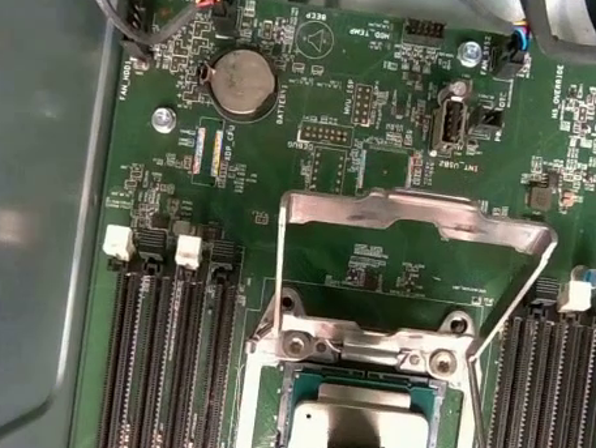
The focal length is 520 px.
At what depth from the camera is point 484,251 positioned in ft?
0.538

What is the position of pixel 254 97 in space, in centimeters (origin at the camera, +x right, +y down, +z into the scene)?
(-1.3, -3.9, 16.4)

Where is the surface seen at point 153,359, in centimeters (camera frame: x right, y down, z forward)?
(-4.5, 4.3, 16.2)

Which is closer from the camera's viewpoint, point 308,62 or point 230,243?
point 230,243

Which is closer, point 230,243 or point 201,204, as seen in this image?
point 230,243

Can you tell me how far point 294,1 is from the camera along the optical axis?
0.173m

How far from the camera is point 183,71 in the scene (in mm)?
171

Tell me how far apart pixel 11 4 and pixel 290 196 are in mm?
75

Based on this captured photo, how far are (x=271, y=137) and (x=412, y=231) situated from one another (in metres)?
0.054

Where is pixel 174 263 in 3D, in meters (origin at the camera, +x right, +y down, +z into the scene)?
(-0.039, 0.012, 0.164)

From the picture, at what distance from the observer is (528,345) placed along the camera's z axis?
158mm

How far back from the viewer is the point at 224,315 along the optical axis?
162mm

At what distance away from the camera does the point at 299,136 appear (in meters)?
0.169

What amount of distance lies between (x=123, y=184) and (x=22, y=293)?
0.048 m

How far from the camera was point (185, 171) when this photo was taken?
169 millimetres

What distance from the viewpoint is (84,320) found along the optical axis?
6.49 inches

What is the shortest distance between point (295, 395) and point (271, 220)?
5.5cm

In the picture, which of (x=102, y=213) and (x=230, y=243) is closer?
(x=230, y=243)

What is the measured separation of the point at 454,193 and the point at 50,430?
0.144 metres

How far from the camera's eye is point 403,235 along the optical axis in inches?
6.50

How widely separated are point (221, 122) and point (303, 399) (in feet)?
0.298
